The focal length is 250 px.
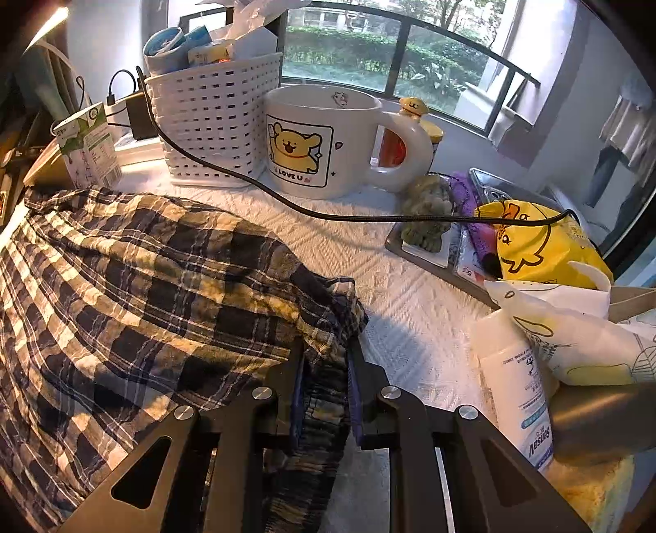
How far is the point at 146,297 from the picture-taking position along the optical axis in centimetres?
11.4

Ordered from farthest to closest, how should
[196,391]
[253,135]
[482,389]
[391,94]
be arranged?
[391,94]
[253,135]
[482,389]
[196,391]

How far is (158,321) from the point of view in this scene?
0.356ft

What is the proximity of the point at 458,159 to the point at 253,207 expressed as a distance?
5.795 feet

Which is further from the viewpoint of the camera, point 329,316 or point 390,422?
point 329,316

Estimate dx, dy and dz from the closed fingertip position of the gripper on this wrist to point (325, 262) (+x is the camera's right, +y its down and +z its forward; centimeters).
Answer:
(-0.1, -4.8, 3.3)

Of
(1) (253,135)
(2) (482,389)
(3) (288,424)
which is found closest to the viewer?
(3) (288,424)

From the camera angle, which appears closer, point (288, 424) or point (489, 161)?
point (288, 424)

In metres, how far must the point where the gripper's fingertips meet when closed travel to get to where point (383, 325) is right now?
0.04

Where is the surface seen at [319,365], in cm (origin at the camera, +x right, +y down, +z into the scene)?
(-0.3, 3.4, 9.7)

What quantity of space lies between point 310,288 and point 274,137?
126mm

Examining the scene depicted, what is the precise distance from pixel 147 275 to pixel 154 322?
0.03m

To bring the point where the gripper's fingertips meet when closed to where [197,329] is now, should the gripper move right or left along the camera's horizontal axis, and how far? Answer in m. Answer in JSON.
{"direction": "left", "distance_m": 0.063}

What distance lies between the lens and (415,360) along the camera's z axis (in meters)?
0.13

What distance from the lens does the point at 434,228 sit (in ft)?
0.51

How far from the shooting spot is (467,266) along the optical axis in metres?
0.16

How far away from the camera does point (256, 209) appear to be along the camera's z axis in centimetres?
18.7

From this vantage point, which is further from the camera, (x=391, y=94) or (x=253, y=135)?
(x=391, y=94)

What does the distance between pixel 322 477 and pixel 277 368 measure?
0.05m

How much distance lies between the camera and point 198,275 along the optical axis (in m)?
0.12

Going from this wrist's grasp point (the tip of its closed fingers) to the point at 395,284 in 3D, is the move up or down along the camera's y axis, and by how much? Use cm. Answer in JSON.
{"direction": "up", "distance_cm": 3.4}

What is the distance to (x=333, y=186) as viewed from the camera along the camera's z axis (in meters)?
0.19

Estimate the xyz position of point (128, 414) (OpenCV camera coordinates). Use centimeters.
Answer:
(-9.3, 6.3, 7.9)

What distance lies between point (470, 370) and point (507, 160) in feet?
6.14

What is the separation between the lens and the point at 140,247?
0.13 metres

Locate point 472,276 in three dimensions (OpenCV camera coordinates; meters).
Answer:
(0.102, -0.003, 0.155)

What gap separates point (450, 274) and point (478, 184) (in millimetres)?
115
